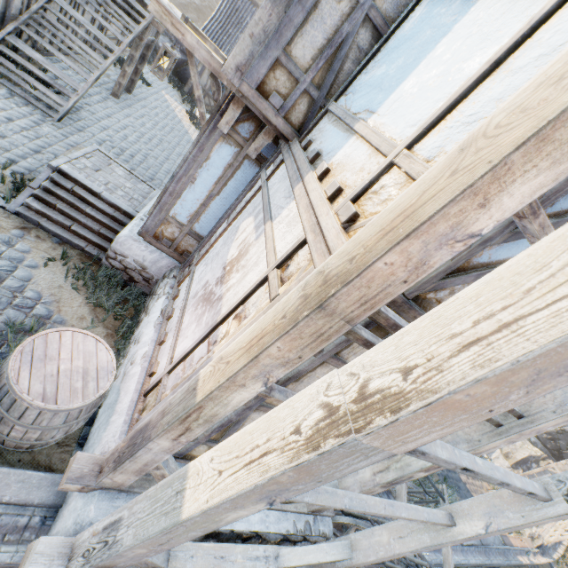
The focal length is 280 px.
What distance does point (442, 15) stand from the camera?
2.29 m

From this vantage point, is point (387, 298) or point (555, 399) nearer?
point (387, 298)

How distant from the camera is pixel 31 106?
6852mm

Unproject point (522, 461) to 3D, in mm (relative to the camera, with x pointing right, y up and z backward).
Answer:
(21278, -15810, -25359)

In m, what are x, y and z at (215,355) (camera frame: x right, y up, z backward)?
(-0.57, -0.59, -2.35)

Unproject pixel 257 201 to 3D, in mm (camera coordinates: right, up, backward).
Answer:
(-345, 1092, -3738)

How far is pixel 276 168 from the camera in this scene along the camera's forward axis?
3727 millimetres

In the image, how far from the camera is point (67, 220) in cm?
518

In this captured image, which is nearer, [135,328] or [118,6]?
[135,328]

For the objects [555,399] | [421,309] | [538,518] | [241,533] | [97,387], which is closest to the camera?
[421,309]

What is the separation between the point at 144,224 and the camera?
500 cm

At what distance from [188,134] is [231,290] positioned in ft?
42.8

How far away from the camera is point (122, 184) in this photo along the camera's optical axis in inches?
243

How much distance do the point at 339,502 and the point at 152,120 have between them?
13.6 m

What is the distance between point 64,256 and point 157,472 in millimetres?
4062

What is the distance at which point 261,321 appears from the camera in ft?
5.61

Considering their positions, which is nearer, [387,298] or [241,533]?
[387,298]

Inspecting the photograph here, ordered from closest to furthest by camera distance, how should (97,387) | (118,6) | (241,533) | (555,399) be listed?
(555,399), (97,387), (241,533), (118,6)

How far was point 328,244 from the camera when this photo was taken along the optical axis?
6.01 feet

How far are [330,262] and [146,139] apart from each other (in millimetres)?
11025

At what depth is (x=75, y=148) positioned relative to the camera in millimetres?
7012

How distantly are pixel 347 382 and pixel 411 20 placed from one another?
3496mm

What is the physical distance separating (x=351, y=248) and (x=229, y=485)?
120 cm
